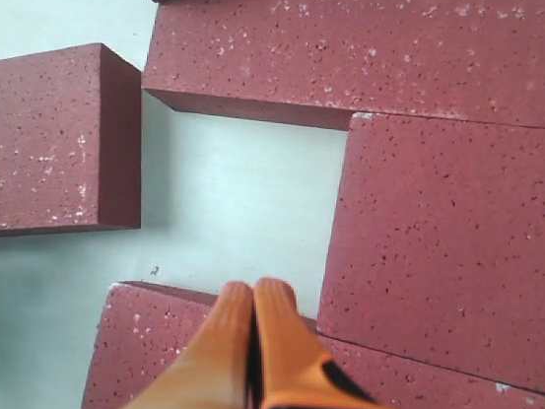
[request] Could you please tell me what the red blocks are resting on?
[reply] The red blocks are resting on a pale, smooth surface.
[request] Tell me the distance between the point seen at (34, 139) and the laid brick seen at (456, 248). (Unit: cm)
[reply] 26.3
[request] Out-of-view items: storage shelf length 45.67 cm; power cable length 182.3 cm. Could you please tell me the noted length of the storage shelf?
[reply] The storage shelf is noted as 45.67 cm long.
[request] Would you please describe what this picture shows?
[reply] Several dark red, speckled blocks lie on a pale surface, with the orange fingers of a gripper reaching in from the bottom edge.
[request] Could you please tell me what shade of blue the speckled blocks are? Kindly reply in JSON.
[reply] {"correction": "The speckled blocks are not blue; they are dark red."}
